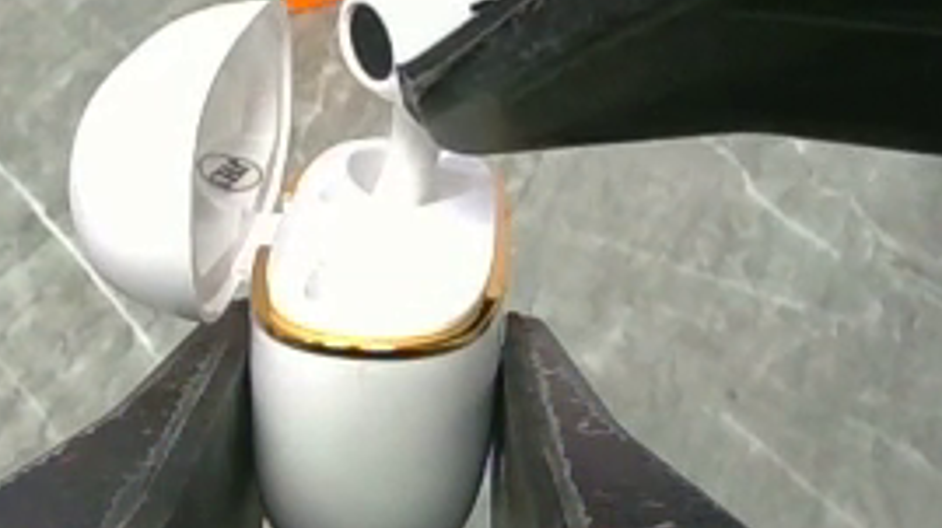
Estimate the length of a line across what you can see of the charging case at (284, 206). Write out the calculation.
True size ≈ 5.4 cm
Endpoints: (162, 28), (477, 486)
Apparent size = sqrt((477 - 162)^2 + (486 - 28)^2) = 556 px
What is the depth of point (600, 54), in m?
0.111
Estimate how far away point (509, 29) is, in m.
0.116
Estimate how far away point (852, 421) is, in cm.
42.5
